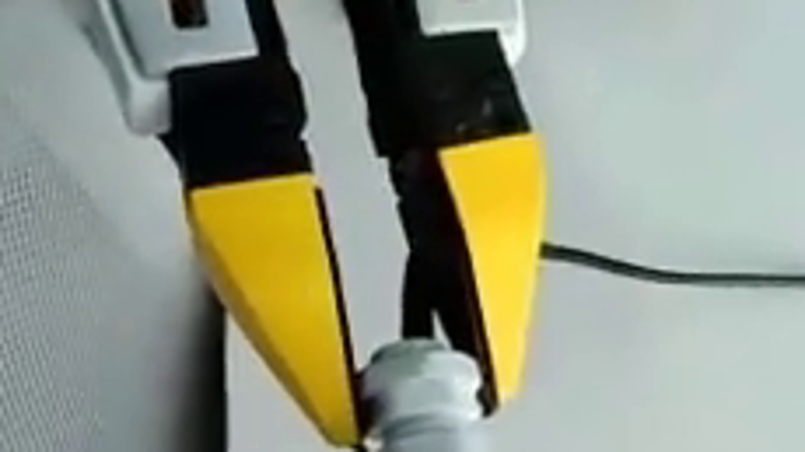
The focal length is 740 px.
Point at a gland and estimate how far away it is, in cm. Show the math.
Pixel: (425, 425)
Edges: (365, 442), (483, 435)
Size in pixels = sqrt((483 - 365)**2 + (442 - 435)**2) = 118 px
True size ~ 1.9 cm
Distance from the camera = focal length * true size / size in pixels = 740 * 1.9 / 118 = 11.9 cm
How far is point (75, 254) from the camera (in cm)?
27.5
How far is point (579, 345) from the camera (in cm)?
33.8
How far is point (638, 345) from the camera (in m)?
0.342
